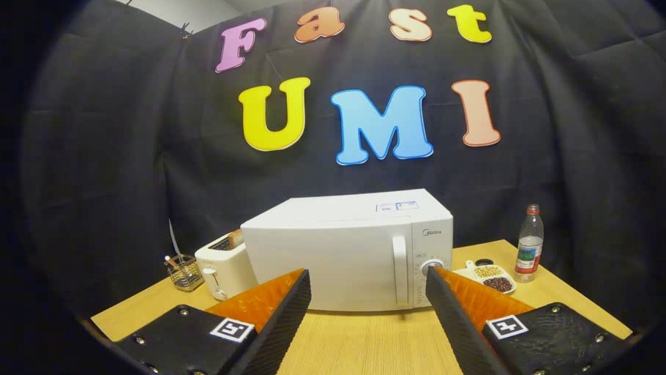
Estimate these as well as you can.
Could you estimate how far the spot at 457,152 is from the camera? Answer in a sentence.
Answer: I'd estimate 29.6 inches.
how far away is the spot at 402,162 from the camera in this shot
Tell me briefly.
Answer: 32.0 inches.
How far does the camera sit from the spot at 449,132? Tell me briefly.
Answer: About 29.7 inches from the camera.
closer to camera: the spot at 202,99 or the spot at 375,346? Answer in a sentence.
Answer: I'd say the spot at 375,346.
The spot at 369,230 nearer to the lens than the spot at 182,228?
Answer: Yep
